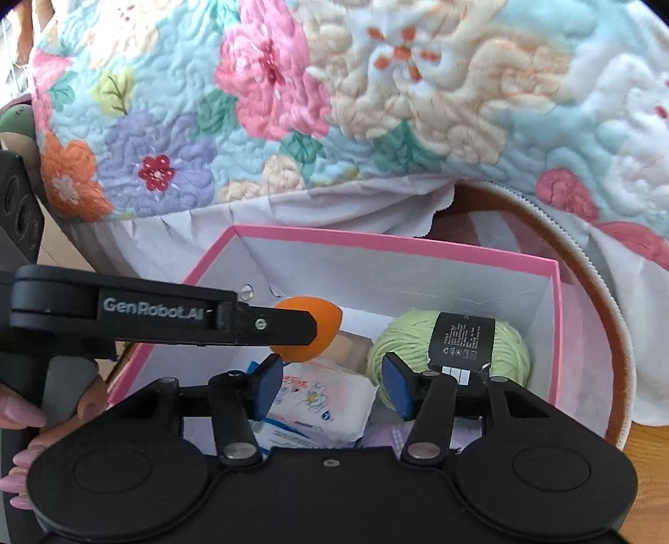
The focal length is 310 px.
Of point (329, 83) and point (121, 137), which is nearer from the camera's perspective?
point (329, 83)

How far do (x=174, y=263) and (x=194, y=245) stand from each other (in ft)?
0.170

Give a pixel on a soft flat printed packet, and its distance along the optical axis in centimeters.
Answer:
(322, 396), 19.9 centimeters

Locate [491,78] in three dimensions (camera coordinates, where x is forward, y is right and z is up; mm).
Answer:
(108, 76, 100)

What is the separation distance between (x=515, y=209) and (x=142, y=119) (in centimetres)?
36.0

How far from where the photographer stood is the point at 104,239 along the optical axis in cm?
37.6

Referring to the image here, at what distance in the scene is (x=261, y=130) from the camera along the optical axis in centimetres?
26.9

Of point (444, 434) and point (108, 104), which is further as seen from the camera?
point (108, 104)

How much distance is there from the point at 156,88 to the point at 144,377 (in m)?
0.283

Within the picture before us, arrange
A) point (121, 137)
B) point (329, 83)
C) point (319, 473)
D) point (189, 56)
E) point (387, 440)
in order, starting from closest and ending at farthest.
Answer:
point (319, 473) → point (329, 83) → point (387, 440) → point (189, 56) → point (121, 137)

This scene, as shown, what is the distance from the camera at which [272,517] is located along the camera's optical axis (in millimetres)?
41

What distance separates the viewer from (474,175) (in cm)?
19.2

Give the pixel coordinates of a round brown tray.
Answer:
[623,356]

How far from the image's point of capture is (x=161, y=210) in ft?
1.075

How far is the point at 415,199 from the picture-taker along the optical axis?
263mm

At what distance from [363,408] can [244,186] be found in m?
0.247

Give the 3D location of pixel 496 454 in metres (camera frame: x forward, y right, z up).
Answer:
(0.051, 0.034, -0.034)

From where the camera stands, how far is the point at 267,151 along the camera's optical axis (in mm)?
281

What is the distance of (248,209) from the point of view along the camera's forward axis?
1.045 ft
